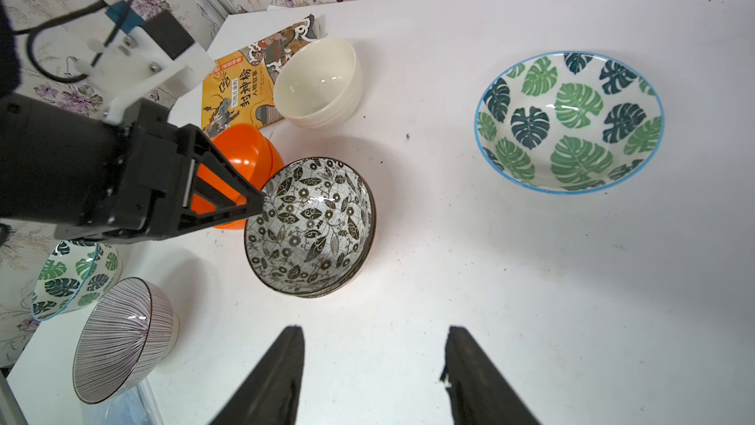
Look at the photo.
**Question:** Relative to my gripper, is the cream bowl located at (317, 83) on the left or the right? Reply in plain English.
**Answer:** The answer is left.

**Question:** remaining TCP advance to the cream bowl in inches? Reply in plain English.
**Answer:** Around 13.6 in to go.

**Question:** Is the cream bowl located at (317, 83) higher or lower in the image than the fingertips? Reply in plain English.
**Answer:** In the image, the cream bowl located at (317, 83) appears higher than the fingertips.

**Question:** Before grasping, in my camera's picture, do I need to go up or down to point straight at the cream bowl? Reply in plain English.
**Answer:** Should be up.

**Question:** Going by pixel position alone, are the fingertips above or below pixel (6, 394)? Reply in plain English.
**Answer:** In the image, the fingertips are above pixel (6, 394).

